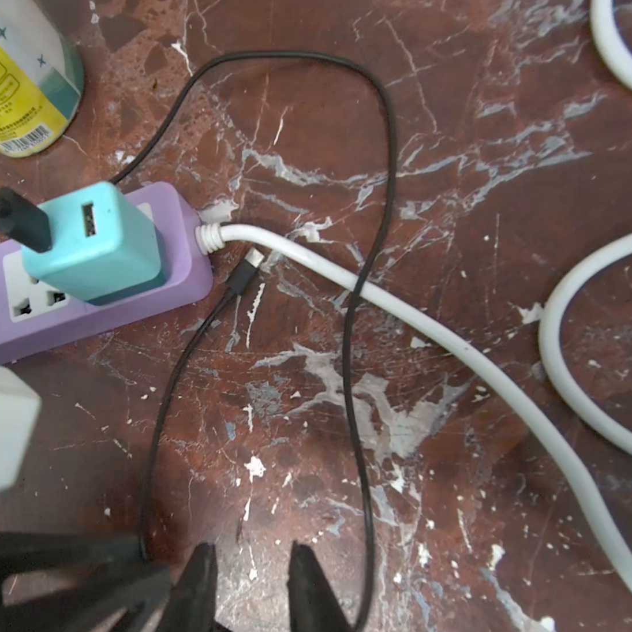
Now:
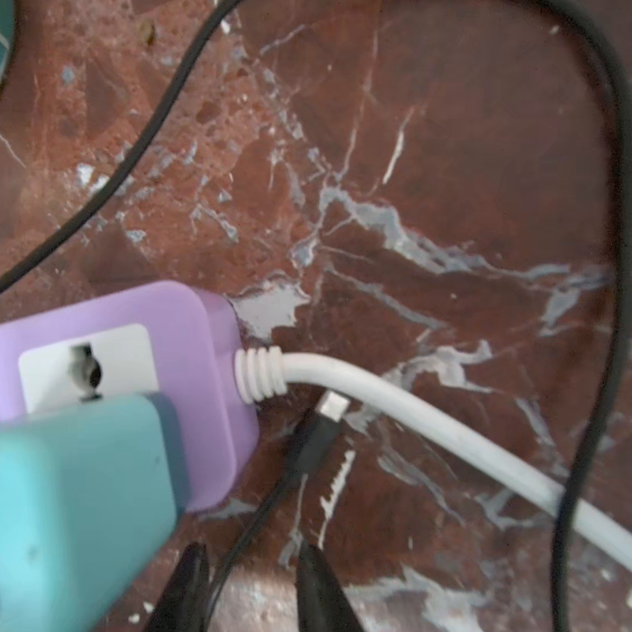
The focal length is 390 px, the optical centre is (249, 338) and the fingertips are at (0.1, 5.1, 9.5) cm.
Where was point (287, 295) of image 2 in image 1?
[226, 205]
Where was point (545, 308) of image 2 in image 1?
[357, 197]
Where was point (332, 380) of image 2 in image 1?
[248, 236]
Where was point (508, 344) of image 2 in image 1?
[340, 217]
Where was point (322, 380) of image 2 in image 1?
[243, 237]
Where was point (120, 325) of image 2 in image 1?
[138, 204]
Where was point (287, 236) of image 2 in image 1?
[226, 176]
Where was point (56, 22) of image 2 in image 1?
[105, 81]
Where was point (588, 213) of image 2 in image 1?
[375, 148]
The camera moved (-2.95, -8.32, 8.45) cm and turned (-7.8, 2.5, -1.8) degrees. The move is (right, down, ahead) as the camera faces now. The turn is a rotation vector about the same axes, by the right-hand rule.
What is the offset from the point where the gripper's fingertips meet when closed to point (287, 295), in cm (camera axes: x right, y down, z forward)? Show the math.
Match in image 1: (226, 205)
Lens distortion: small, but non-square pixels can throw off triangulation
Depth by eye ≈ 11.3 cm
Right of the camera = (x - centre x) × depth / focal length = (287 - 249) × 11.3 / 390 = 1.1 cm
Down from the camera = (y - centre y) × depth / focal length = (295 - 338) × 11.3 / 390 = -1.2 cm
Offset = (right, down, depth) - fingertips = (1.1, -1.2, 11.3) - (0.1, 5.1, 9.5) = (1.0, -6.3, 1.8) cm
Between the fingers? no
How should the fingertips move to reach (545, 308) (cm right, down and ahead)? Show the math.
Match in image 1: (357, 197)
Lens distortion: small
With the camera's turn undone = (357, 197) rotated by (7.8, -2.5, 1.8) degrees = (350, 139)
Parallax in x = 350 - 545 = -195 px
Pixels from centre = 350 - 249 = 101 px
Depth = (focal length × move right - pixels from centre × move ahead) / parallax = (390 × (-2.95) - 101 × 8.45) / (-195) = (-1150.5 - 853.45) / (-195) = -2003.95 / (-195) = 10.3 cm
Right of the camera = (x - centre x) × depth / focal length = (545 - 249) × 10.3 / 390 = 7.8 cm
Down from the camera = (y - centre y) × depth / focal length = (308 - 338) × 10.3 / 390 = -0.8 cm
Offset = (right, down, depth) - fingertips = (7.8, -0.8, 10.3) - (0.1, 5.1, 9.5) = (7.7, -5.9, 0.8) cm
Between the fingers? no
